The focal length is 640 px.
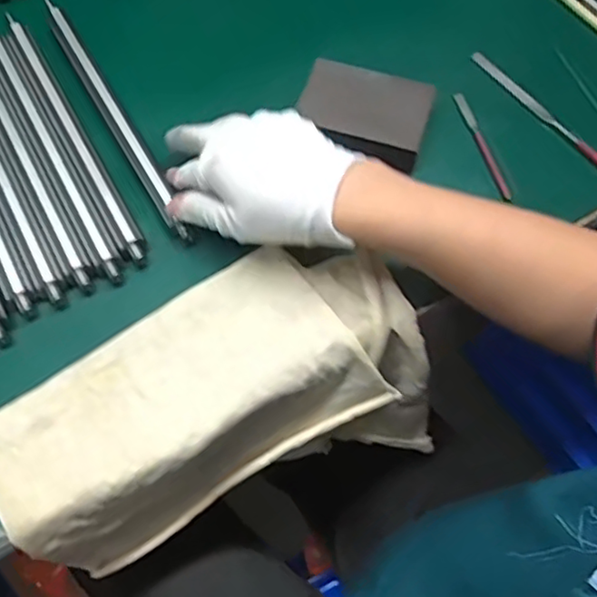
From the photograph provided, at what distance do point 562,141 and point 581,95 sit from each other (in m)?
0.055

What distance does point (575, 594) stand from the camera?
0.206m

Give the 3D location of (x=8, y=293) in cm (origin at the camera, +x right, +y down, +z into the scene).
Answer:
(-19.1, -0.3, 41.8)

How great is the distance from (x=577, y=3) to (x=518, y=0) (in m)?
0.058

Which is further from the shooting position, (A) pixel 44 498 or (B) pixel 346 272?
(B) pixel 346 272

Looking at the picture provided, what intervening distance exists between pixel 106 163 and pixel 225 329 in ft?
0.535

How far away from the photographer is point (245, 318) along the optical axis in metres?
0.421

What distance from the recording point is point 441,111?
0.526 meters

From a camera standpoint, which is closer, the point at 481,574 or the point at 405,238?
the point at 481,574

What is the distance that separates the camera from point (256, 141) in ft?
1.325

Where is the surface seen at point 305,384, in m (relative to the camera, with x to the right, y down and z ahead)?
(0.004, 0.056, 0.407)

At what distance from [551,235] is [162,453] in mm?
263

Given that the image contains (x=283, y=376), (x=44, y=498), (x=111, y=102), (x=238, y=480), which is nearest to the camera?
(x=44, y=498)

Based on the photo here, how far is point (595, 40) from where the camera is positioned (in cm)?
55.7

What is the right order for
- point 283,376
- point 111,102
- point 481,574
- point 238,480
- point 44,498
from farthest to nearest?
point 111,102 → point 238,480 → point 283,376 → point 44,498 → point 481,574

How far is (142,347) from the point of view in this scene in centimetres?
40.7

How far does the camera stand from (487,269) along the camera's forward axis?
372mm

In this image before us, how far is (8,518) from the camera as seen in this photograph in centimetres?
35.6

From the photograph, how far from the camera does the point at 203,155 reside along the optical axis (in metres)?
0.416

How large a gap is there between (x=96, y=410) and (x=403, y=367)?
20.8 centimetres

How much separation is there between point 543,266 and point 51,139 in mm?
361

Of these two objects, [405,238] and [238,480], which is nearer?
[405,238]

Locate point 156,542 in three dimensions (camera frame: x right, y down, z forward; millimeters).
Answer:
(-101, 173, 445)
